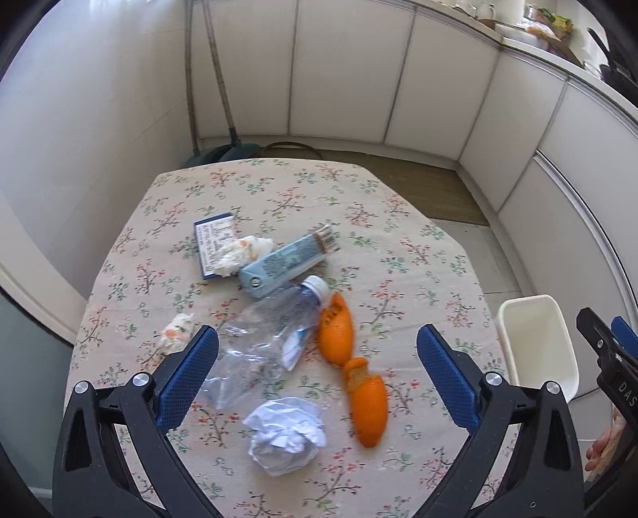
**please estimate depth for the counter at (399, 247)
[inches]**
14.5 inches

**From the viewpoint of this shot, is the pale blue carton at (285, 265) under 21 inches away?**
Yes

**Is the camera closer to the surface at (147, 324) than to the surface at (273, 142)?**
Yes

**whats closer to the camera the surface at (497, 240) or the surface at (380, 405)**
The surface at (380, 405)

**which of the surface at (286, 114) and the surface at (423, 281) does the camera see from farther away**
The surface at (286, 114)

